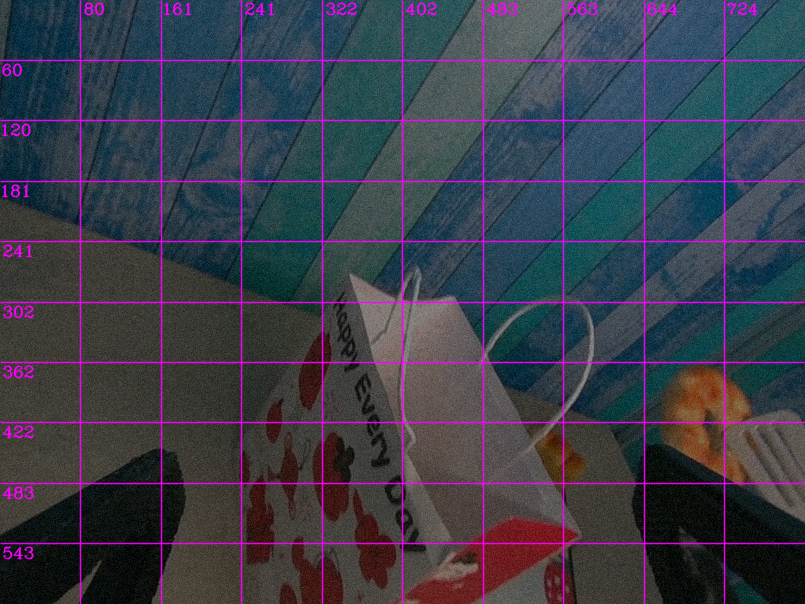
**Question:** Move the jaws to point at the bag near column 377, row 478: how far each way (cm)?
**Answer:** 1.7 cm left / 15.2 cm down

